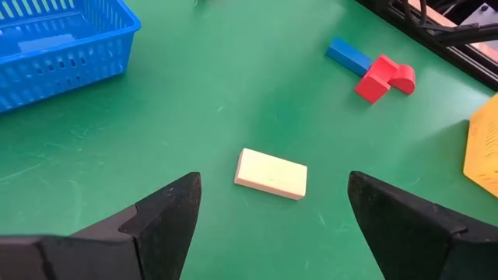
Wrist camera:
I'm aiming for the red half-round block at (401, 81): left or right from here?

Right.

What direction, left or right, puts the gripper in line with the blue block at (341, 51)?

Right.

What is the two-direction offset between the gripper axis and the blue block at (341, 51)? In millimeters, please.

Right 108 millimeters, then up 55 millimeters.

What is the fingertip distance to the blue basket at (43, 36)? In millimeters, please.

About 256 millimeters.

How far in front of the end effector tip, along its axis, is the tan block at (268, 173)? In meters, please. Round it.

About 0.10 meters.

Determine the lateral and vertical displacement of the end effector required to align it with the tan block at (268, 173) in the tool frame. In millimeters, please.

Right 5 millimeters, then down 43 millimeters.

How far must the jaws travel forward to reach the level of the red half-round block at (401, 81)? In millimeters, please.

About 253 millimeters.

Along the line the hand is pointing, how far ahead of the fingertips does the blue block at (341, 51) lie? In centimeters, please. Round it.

About 26 centimeters.

